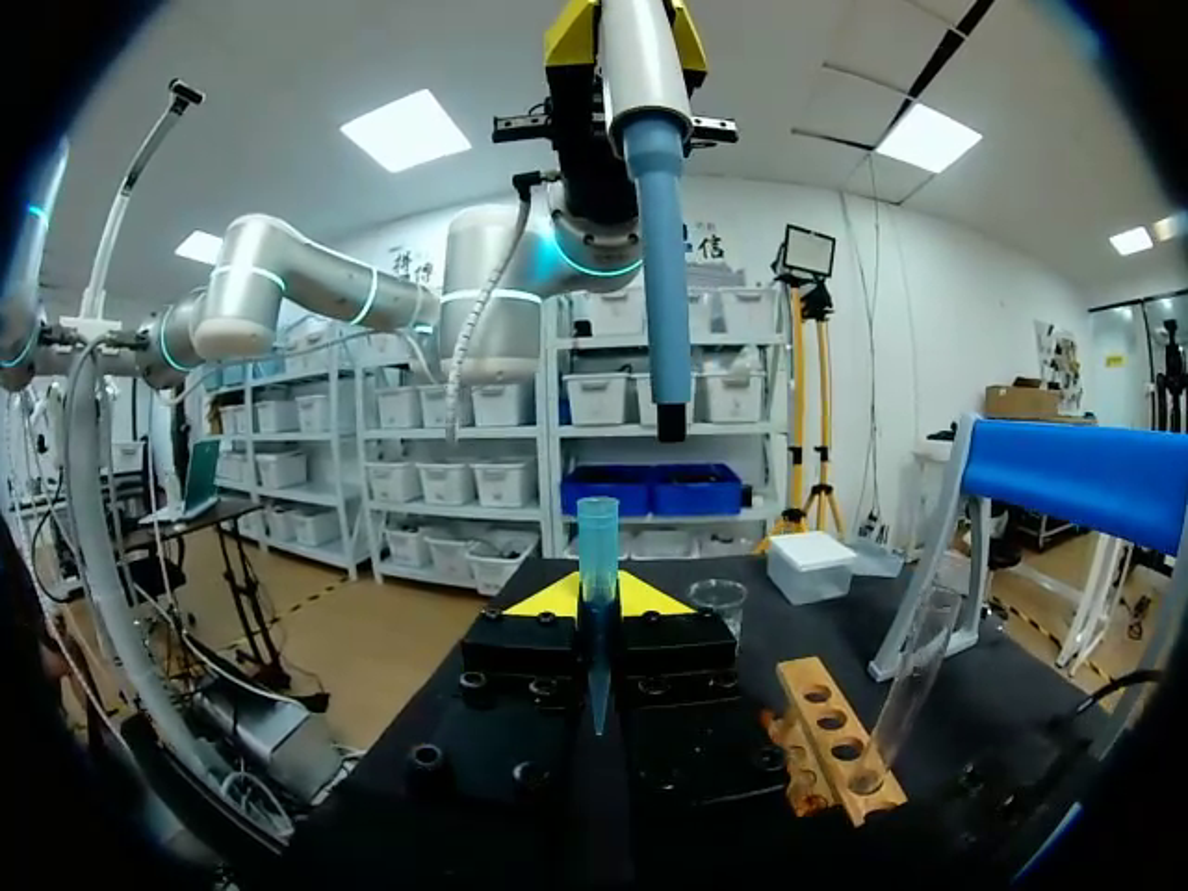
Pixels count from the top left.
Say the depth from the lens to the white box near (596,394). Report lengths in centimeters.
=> 177.6cm
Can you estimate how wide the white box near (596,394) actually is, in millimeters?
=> 255mm
